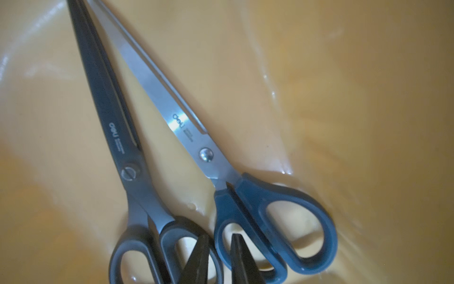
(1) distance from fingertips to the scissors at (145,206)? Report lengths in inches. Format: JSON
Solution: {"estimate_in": 1.9}
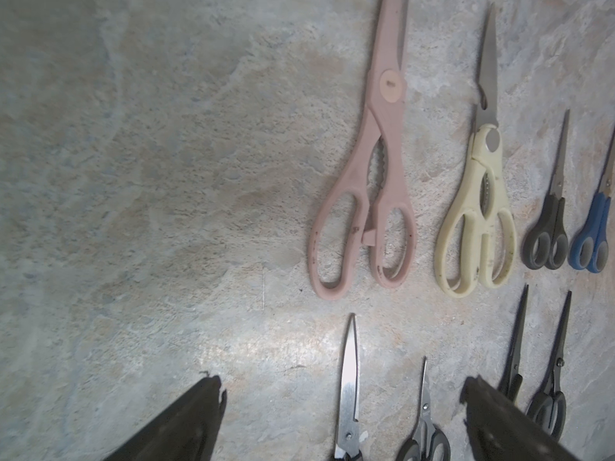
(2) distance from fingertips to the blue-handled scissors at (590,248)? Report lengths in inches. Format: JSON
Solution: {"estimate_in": 12.4}
